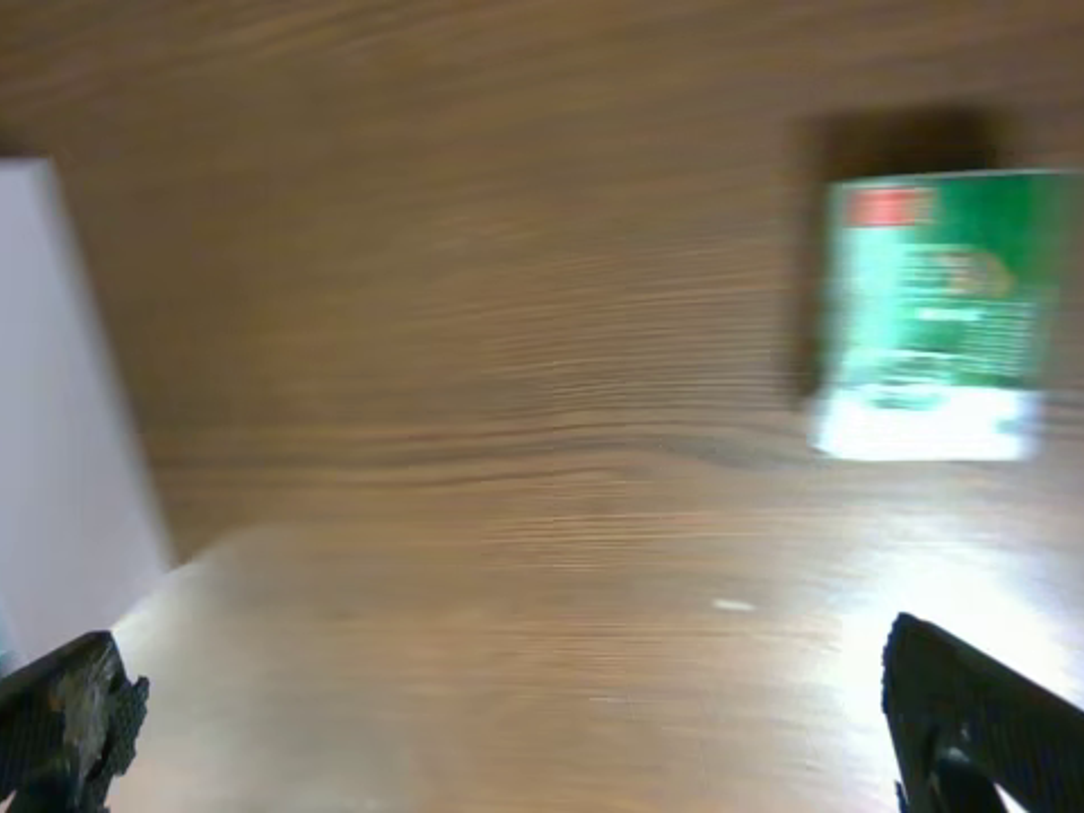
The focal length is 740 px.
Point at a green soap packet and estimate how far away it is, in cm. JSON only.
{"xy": [945, 238], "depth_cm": 20.9}
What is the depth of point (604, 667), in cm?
31.5
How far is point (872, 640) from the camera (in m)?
0.285
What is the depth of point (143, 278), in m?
0.303
